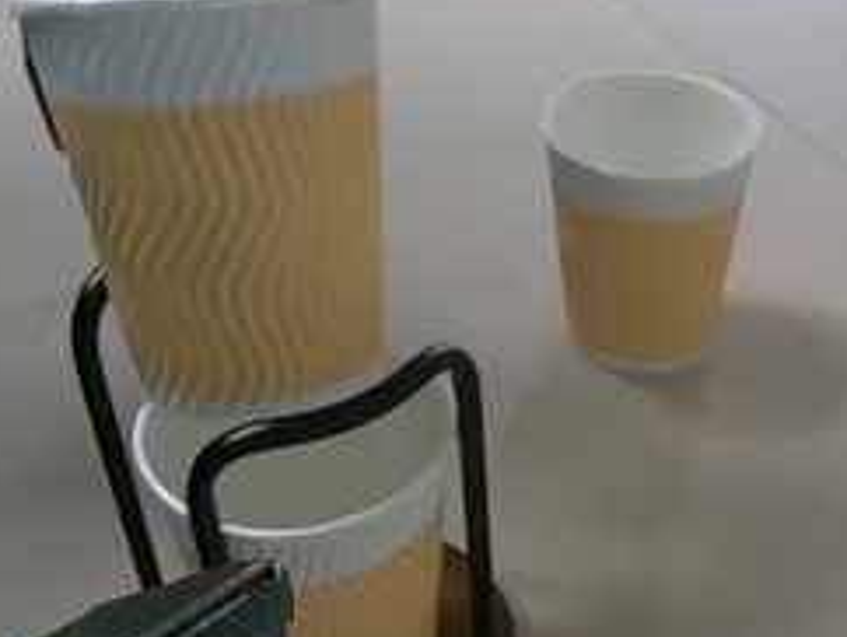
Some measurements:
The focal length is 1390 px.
**Does the cup have a width above 4 inches?
A) Yes
B) No**
B

**Toward which side of the image, left or right, must the cup move to be horizontally centred?
A) left
B) right**
A

